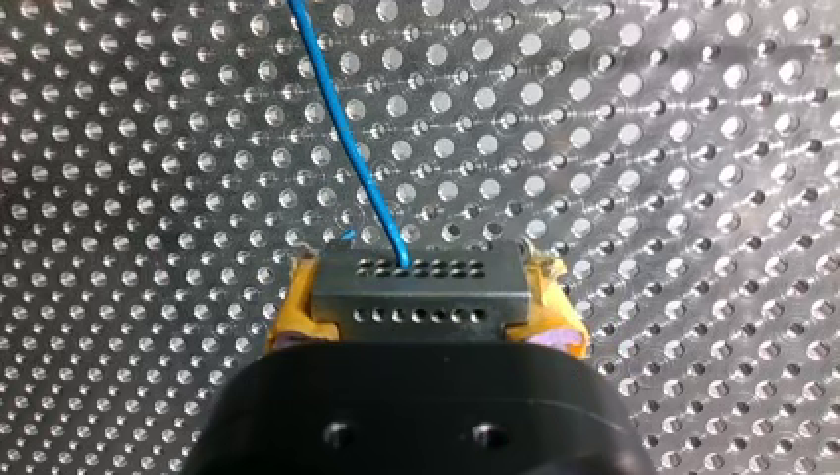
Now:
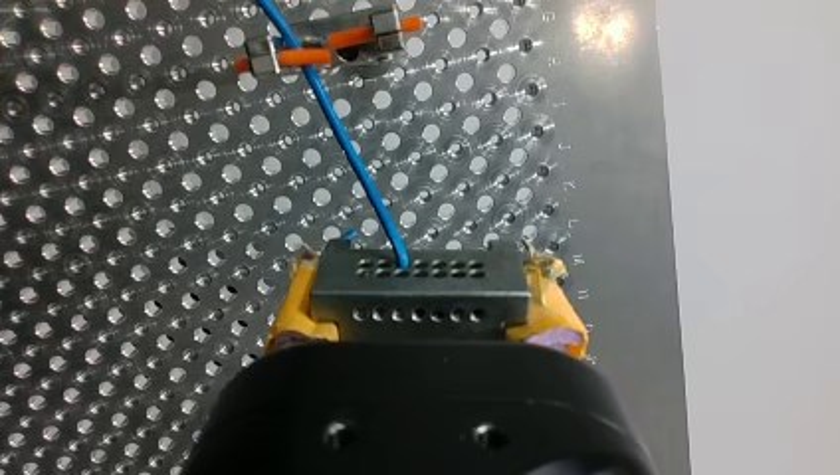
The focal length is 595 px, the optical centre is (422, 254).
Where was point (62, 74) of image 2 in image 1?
[674, 27]
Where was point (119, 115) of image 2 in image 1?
[723, 83]
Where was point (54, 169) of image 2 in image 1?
[622, 136]
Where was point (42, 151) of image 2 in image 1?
[616, 114]
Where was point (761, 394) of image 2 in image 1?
out of view
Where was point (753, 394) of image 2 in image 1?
out of view
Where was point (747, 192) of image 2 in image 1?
out of view
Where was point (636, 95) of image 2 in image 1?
out of view
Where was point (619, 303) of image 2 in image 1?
out of view
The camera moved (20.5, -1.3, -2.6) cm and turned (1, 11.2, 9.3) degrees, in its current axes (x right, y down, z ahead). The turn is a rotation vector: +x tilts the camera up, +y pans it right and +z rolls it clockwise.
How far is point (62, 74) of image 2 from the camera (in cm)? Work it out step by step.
In image 1: (674, 27)
Lens distortion: small
Corrected for the turn = (674, 27) rotated by (-1, -11.2, -9.3) degrees = (509, 24)
Disparity in x = 509 − 62 = 447 px
Pixels from centre = 509 − 422 = 87 px
Depth = (focal length × move right − pixels from centre × move ahead) ÷ disparity = (595 × 20.5 − 87 × (-2.6)) ÷ 447 = (12197.5 − (-226.2)) ÷ 447 = 12423.7 ÷ 447 = 27.8 cm
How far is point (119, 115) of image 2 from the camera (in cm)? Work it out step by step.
In image 1: (723, 83)
Lens distortion: small
Corrected for the turn = (723, 83) rotated by (-1, -11.2, -9.3) degrees = (560, 72)
Disparity in x = 560 − 119 = 441 px
Pixels from centre = 560 − 422 = 138 px
Depth = (focal length × move right − pixels from centre × move ahead) ÷ disparity = (595 × 20.5 − 138 × (-2.6)) ÷ 441 = (12197.5 − (-358.8)) ÷ 441 = 12556.3 ÷ 441 = 28.5 cm
